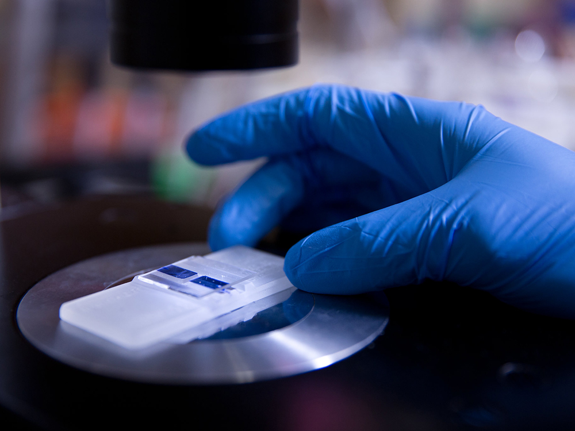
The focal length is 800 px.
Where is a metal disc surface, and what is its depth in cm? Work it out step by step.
Location: (209, 355)
Edge pixels: (16, 315), (370, 341)
Size in the image = √((370 - 16)² + (341 - 315)²) = 355 px
Physical size ≈ 10.0 cm
Depth = focal length × physical size / size in the image = 800 × 10.0 / 355 = 22.5 cm
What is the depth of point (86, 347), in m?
0.220
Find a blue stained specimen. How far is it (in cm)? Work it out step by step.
Location: (177, 272)
Edge pixels: (158, 269), (197, 273)
Size in the image = √((197 - 158)² + (273 - 269)²) = 39 px
Physical size ≈ 1.3 cm
Depth = focal length × physical size / size in the image = 800 × 1.3 / 39 = 26.7 cm
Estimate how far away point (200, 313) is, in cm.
23.4
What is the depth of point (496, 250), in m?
0.242
